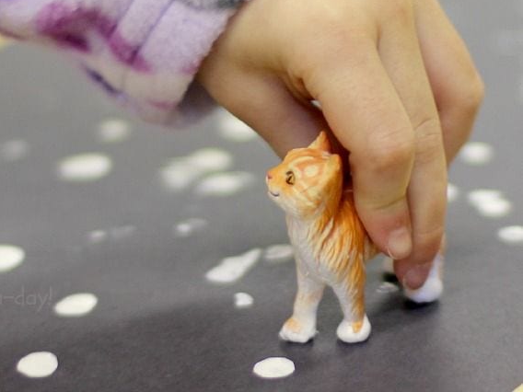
depth from camera for the orange tabby cat figurine at [329, 243]
427 mm
